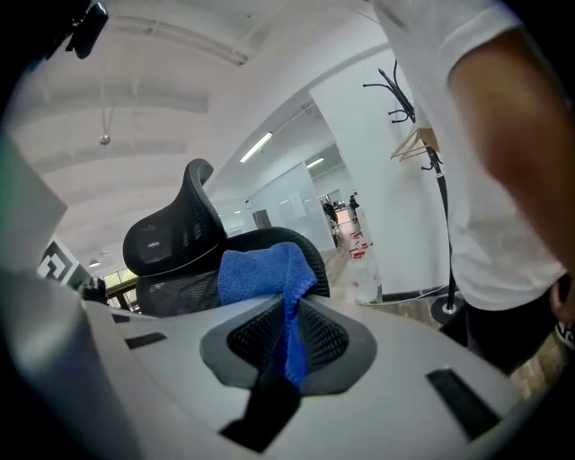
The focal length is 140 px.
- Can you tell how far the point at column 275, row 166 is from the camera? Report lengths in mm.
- 3608 millimetres
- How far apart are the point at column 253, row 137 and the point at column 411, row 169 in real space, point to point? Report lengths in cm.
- 170.0 centimetres
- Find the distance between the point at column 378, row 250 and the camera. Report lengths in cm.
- 101.0 centimetres
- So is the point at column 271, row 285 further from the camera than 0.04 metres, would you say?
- yes
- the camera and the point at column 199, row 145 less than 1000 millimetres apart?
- no
